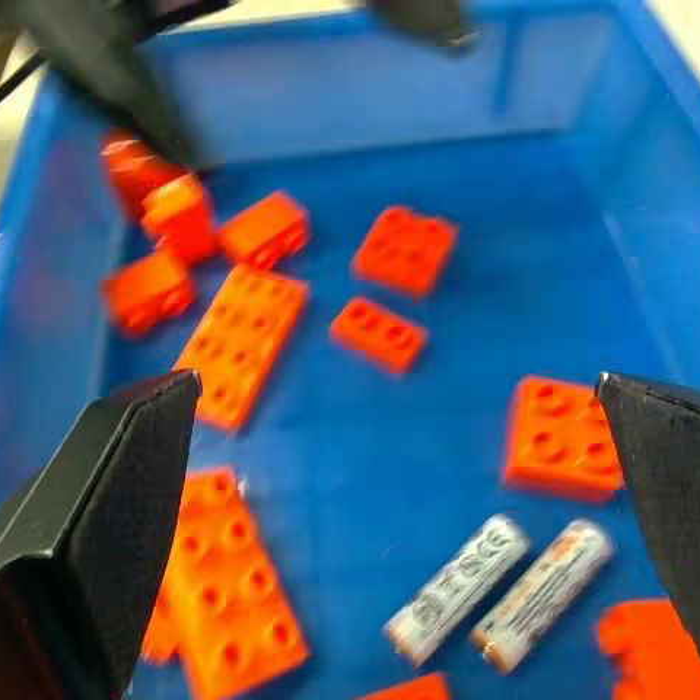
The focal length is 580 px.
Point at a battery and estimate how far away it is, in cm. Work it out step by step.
Position in the image: (496, 547)
Edge pixels: (397, 650), (518, 527)
Span in the image = sqrt((518 - 397)^2 + (650 - 527)^2) = 173 px
Actual span ≈ 5.1 cm
Distance = focal length * actual span / span in the image = 580 * 5.1 / 173 = 17.1 cm
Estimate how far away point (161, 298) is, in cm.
22.8
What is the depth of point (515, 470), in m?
0.18
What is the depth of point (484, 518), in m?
0.19
